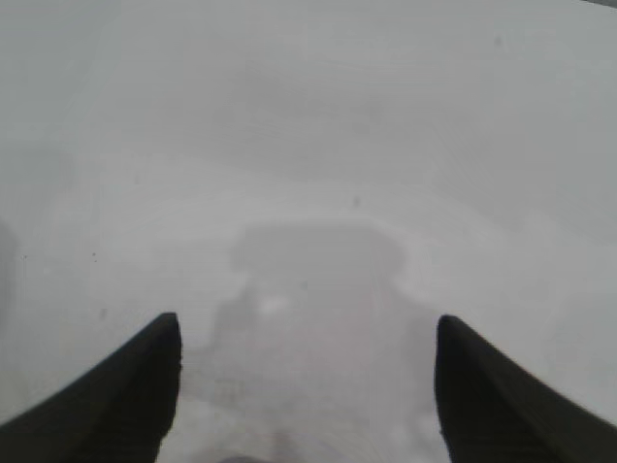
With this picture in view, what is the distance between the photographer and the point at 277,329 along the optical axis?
23.9cm

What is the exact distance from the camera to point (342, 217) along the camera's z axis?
0.25 meters

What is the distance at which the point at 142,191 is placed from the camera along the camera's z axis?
0.824ft

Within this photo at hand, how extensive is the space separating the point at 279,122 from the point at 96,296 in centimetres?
12.5

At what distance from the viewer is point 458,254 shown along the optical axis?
0.793 feet

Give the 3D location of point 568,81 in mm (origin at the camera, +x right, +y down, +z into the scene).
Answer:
(130, -76, 250)

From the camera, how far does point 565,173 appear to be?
0.25 m

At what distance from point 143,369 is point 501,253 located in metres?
0.19

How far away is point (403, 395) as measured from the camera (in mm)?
233

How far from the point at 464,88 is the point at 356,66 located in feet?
0.18

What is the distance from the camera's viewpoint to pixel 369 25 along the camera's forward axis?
25.7cm

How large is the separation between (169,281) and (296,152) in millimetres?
90

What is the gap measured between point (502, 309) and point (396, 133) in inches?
3.92

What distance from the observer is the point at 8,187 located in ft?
0.84

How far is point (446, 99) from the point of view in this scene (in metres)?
0.25

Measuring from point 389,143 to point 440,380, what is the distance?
156 mm

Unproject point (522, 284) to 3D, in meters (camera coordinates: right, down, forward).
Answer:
(0.102, 0.025, 0.239)

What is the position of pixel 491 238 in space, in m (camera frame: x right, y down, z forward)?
(0.089, 0.003, 0.243)
